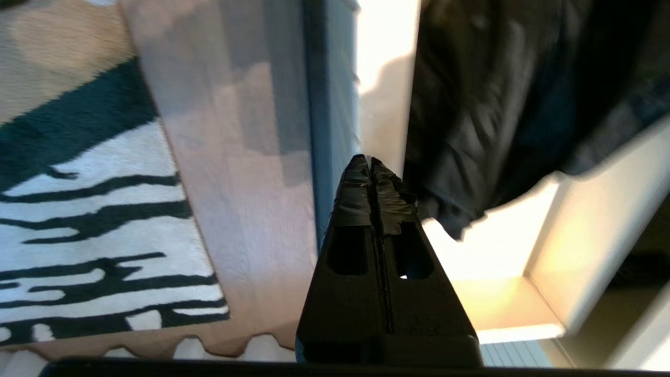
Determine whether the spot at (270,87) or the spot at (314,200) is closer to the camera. the spot at (270,87)
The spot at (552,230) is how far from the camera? about 31.0cm
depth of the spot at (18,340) about 74.1cm
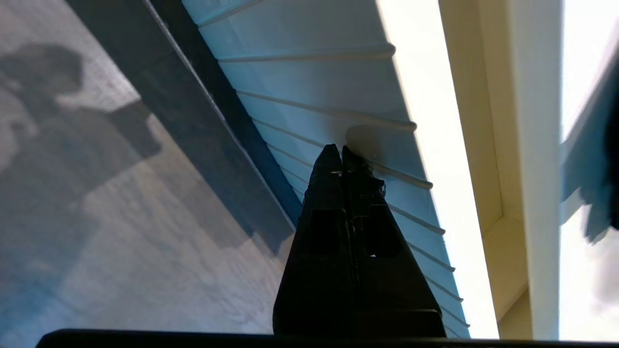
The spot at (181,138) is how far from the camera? about 45.7cm
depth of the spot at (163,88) about 42.6cm
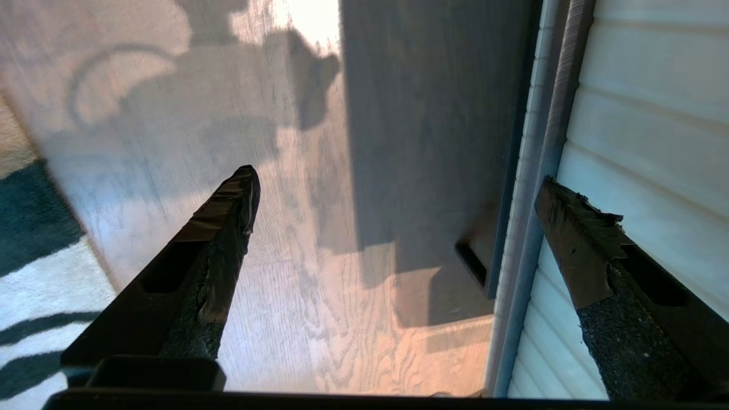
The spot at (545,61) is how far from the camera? about 27.0cm
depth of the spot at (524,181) about 32.0cm
